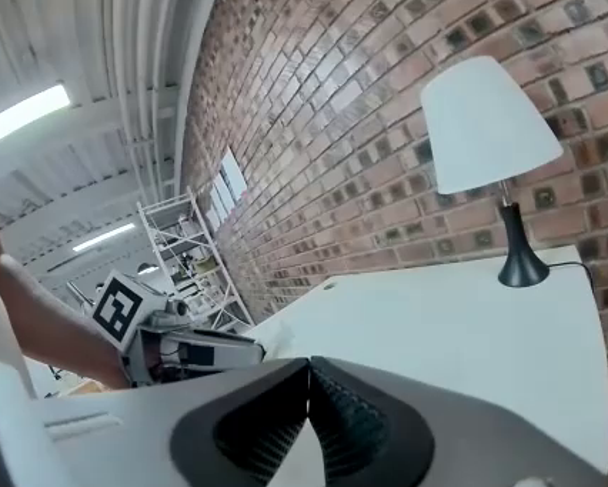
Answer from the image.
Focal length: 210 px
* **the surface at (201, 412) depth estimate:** 0.05 m
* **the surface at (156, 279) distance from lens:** 3.76 m
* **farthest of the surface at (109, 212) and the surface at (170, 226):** the surface at (109, 212)
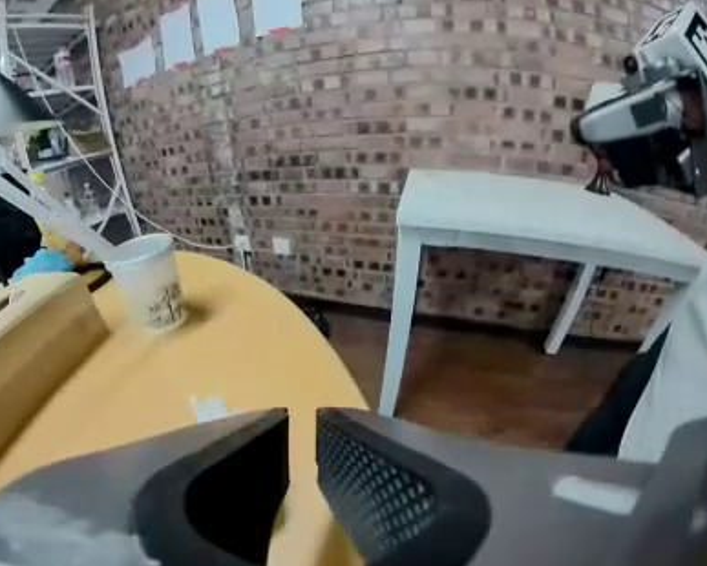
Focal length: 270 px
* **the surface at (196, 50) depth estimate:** 0.90 m
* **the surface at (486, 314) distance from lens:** 1.30 m
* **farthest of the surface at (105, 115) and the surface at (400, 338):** the surface at (105, 115)
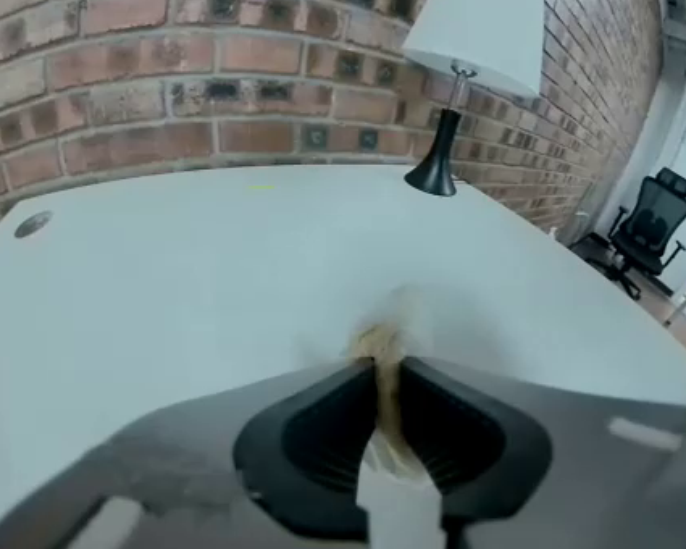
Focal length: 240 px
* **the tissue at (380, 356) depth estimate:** 0.12 m
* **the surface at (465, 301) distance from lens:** 0.20 m
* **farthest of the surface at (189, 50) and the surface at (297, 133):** the surface at (297, 133)
